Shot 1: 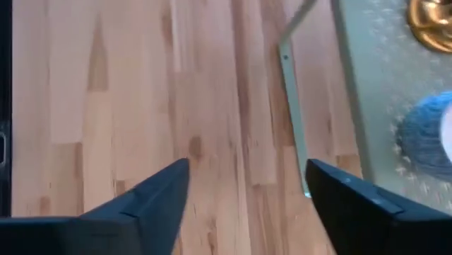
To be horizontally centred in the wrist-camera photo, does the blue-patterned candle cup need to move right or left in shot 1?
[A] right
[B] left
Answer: B
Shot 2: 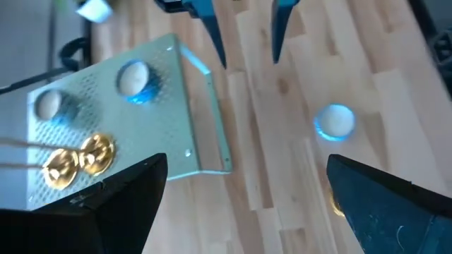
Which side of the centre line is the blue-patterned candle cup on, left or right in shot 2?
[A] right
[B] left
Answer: B
